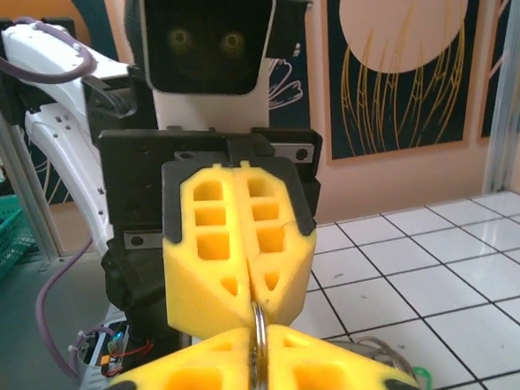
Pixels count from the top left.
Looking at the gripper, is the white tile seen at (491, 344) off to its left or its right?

right

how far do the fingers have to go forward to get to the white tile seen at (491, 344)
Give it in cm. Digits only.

22.2

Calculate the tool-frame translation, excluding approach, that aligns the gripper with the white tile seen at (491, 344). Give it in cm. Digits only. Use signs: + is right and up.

(27.3, -23.6)

